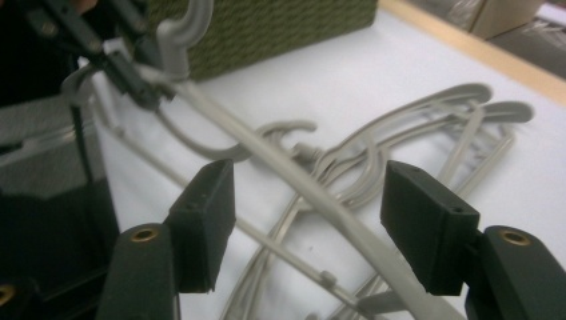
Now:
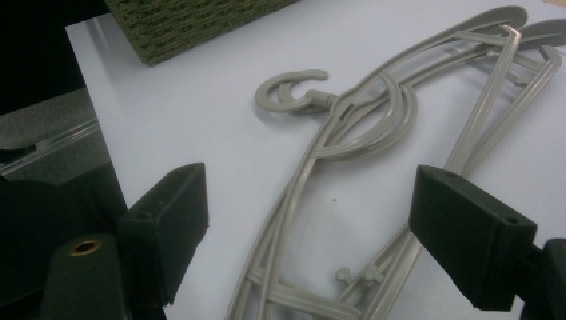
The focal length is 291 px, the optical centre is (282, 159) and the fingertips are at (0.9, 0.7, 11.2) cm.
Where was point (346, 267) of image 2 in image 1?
[314, 312]
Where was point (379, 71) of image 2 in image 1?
[362, 131]
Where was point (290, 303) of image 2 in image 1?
out of view
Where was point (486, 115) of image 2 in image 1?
[451, 178]
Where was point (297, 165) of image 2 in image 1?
[282, 212]
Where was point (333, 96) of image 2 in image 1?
[319, 151]
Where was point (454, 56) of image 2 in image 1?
[429, 122]
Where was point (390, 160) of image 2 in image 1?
[364, 215]
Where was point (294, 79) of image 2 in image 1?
[286, 127]
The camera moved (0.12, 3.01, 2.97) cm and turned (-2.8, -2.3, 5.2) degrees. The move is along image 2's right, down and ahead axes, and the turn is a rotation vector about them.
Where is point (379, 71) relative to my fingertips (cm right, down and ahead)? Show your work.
Match in image 1: (362, 131)
Lens distortion: small
With the camera's turn undone = (362, 131) rotated by (2.8, 2.3, -5.2) degrees = (372, 108)
Disparity in y = 108 - 71 = 37 px
Pixels from centre = 108 - 159 = -51 px
Depth = (focal length * move down - pixels from centre * move ahead) / disparity = (291 * 3.01 - (-51) * 2.97) / 37 = (875.91 - (-151.47)) / 37 = 1027.38 / 37 = 27.8 cm
Right of the camera = (x - centre x) * depth / focal length = (379 - 282) * 27.8 / 291 = 9.3 cm
Down from the camera = (y - centre y) * depth / focal length = (71 - 159) * 27.8 / 291 = -8.4 cm
From the fingertips = (right, down, depth) - fingertips = (9.3, -8.4, 27.8) - (0.9, 0.7, 11.2) = (8.4, -9.1, 16.6) cm
If I closed now, would that point be between the fingertips? no
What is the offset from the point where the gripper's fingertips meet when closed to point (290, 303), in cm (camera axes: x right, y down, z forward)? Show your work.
Match in image 1: out of view, so can't triangulate
Estimated depth ~ 16.8 cm
Right of the camera = (x - centre x) * depth / focal length = (290 - 282) * 16.8 / 291 = 0.5 cm
Down from the camera = (y - centre y) * depth / focal length = (303 - 159) * 16.8 / 291 = 8.3 cm
From the fingertips = (right, down, depth) - fingertips = (0.5, 8.3, 16.8) - (0.9, 0.7, 11.2) = (-0.4, 7.6, 5.6) cm
If I closed now, would that point be between the fingertips? no
